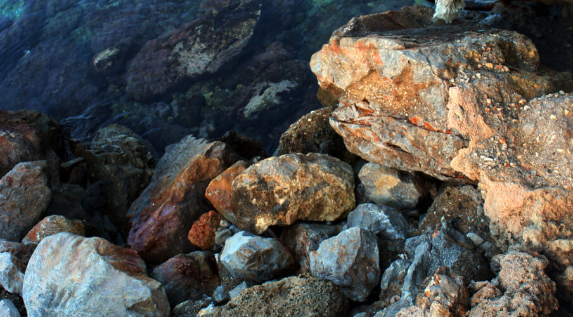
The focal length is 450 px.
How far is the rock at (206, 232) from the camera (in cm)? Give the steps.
Edges: (213, 210), (202, 250)
Actual size ≈ 33.4 cm
Size in the image = √((213 − 202)² + (250 − 210)²) = 41 px
Depth = focal length × actual size ÷ size in the image = 450 × 33.4 ÷ 41 = 366.6 cm
